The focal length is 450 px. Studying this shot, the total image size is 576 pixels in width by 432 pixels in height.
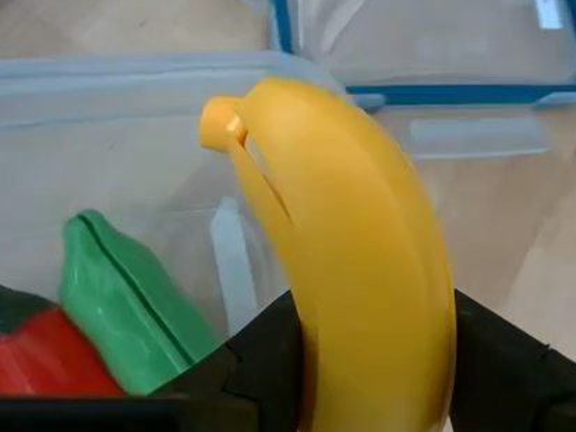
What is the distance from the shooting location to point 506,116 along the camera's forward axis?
8.35 inches

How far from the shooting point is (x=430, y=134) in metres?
0.203

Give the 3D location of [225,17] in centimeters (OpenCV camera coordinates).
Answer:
(-2.6, -8.4, 19.7)

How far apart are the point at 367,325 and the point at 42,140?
5.92 inches

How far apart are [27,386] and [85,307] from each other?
0.024 m

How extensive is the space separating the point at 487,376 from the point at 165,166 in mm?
142

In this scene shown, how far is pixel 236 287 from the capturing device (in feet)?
0.568

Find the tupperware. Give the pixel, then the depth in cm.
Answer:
(46,128), 17.4 cm

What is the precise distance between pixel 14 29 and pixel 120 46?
37mm

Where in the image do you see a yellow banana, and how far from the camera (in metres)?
(352, 254), 0.071 metres

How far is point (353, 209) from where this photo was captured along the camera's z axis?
7.0cm

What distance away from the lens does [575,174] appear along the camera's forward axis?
212 mm

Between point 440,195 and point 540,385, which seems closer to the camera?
point 540,385

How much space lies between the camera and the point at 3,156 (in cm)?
16.9

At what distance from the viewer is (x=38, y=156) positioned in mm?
171

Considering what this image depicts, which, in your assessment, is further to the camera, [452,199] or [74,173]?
[452,199]

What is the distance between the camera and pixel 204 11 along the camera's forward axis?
196 millimetres

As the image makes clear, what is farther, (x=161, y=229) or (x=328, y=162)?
(x=161, y=229)

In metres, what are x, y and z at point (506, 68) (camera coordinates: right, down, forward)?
(0.105, -0.071, 0.209)
